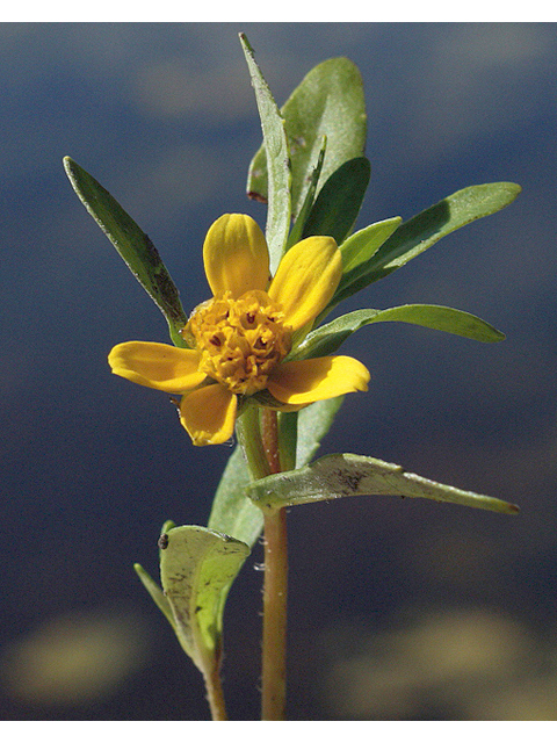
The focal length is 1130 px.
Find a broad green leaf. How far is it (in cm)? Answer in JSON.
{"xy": [360, 484], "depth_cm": 12.2}
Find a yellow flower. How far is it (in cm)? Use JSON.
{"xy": [247, 334], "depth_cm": 13.4}
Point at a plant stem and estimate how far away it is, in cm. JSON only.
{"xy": [273, 585], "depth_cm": 14.6}
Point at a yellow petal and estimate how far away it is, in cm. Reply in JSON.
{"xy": [317, 380], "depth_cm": 12.9}
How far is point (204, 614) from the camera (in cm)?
15.3
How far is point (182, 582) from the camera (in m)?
0.144
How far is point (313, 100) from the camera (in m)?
0.166
